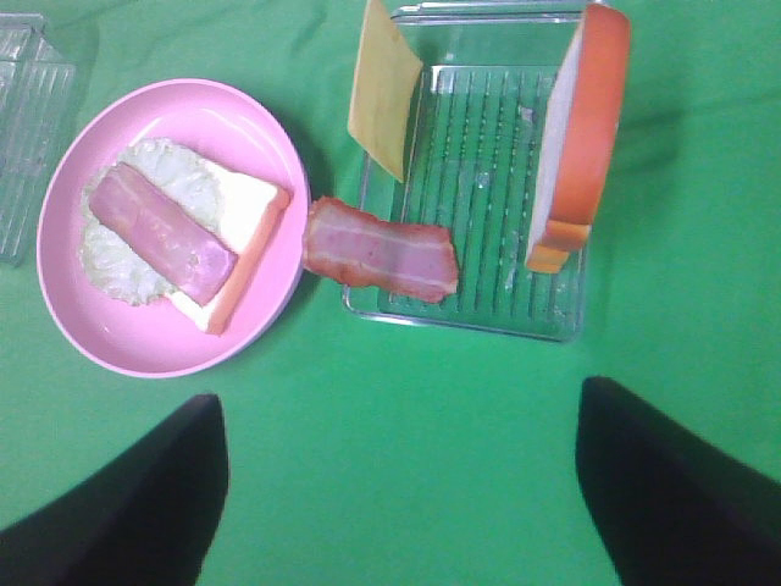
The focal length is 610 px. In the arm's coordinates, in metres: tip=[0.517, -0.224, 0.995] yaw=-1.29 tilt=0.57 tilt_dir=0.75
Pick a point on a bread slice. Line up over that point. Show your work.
Bread slice: at (587, 97)
Spot straight below the gripper: (499, 380)
Error right in the picture ≈ 0.049 m
Error up in the picture ≈ 0.121 m
Picture right, in the arm's axes = (cos(yaw), sin(yaw)) = (cos(-1.29), sin(-1.29)) = (0.277, -0.961)
Picture up, in the arm's axes = (-sin(yaw), cos(yaw)) = (0.961, 0.277)
Move = error right × picture right + error up × picture up = 0.049 × (0.277, -0.961) + 0.121 × (0.961, 0.277) = (0.130, -0.014) m
New position = tip + move = (0.517, -0.224) + (0.130, -0.014) = (0.647, -0.238) m
Length of the move = √(0.130² + (-0.014)²) = 0.131 m
Lined up before moving (within 0.02 m)? 0.131 ≥ 0.02, so no
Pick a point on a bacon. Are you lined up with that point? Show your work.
Bacon: at (356, 249)
Spot straight below the gripper: (499, 380)
Error right in the picture ≈ -0.076 m
Error up in the picture ≈ 0.076 m
Picture right, in the arm's axes = (cos(yaw), sin(yaw)) = (cos(-1.29), sin(-1.29)) = (0.277, -0.961)
Picture up, in the arm's axes = (-sin(yaw), cos(yaw)) = (0.961, 0.277)
Move = error right × picture right + error up × picture up = -0.076 × (0.277, -0.961) + 0.076 × (0.961, 0.277) = (0.052, 0.094) m
New position = tip + move = (0.517, -0.224) + (0.052, 0.094) = (0.569, -0.130) m
Length of the move = √(0.052² + 0.094²) = 0.107 m
Lined up (within 0.02 m)? 0.107 ≥ 0.02, so no
